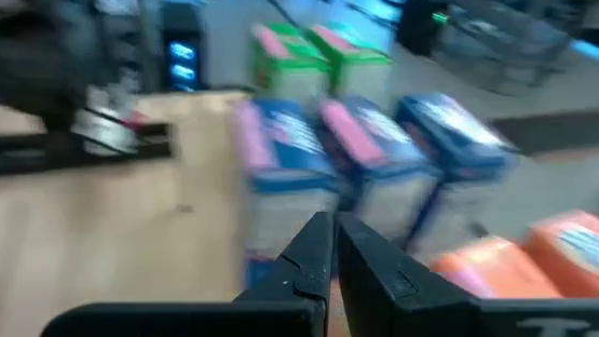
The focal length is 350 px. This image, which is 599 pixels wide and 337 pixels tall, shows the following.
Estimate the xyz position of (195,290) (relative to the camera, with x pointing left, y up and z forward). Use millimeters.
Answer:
(118, -138, 399)

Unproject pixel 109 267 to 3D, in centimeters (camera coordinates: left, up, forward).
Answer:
(21.9, -11.4, 40.6)

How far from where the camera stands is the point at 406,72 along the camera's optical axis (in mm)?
2965

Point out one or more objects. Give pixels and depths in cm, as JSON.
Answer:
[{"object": "orange boxes", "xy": [568, 253], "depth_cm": 14.7}]

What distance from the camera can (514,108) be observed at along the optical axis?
269.4 cm

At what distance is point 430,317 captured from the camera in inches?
1.79

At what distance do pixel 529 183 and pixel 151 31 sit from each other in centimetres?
225.4

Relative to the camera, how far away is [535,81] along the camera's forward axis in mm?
3154

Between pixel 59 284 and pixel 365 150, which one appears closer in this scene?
pixel 365 150

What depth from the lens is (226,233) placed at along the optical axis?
464 mm

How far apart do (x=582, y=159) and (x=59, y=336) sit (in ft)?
9.59

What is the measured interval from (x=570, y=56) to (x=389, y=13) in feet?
6.81

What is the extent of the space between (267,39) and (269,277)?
9.63 inches

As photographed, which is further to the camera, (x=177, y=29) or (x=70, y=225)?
(x=177, y=29)

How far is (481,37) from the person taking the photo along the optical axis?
10.625 feet

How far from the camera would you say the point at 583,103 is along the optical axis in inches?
114.72

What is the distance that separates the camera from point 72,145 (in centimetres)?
49.9
